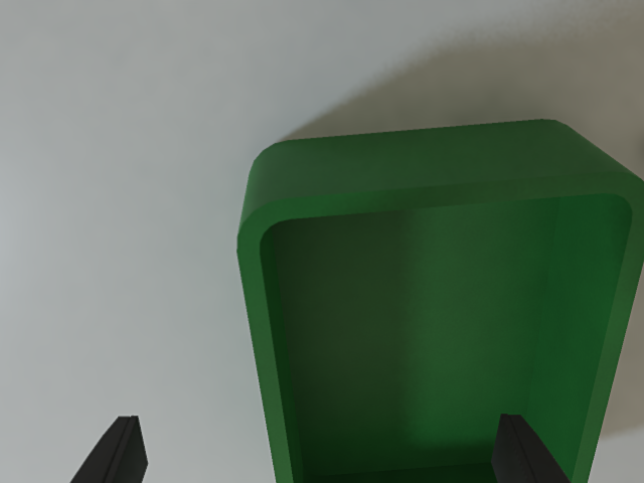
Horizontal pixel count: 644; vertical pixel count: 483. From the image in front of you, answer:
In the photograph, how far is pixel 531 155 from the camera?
0.530 ft

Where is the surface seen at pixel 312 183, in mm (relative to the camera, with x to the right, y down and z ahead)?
(-3, -16, 155)

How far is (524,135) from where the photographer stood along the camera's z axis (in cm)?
17.6

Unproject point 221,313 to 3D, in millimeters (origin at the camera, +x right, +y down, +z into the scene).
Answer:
(-40, 29, 224)

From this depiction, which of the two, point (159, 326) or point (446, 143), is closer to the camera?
point (446, 143)

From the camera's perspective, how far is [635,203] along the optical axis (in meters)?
0.153

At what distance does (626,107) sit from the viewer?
0.188 m

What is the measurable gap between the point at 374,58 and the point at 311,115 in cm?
2.7

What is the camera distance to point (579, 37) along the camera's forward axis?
0.176 m

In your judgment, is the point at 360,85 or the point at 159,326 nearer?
the point at 360,85

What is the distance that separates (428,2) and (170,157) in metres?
0.098

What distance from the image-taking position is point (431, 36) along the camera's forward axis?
0.572ft

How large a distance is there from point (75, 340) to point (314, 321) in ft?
0.324

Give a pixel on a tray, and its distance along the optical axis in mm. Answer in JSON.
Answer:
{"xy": [437, 297], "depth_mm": 220}

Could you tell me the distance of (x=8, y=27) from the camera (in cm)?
16.8

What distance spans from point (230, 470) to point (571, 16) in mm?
240

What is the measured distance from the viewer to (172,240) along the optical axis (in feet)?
0.677
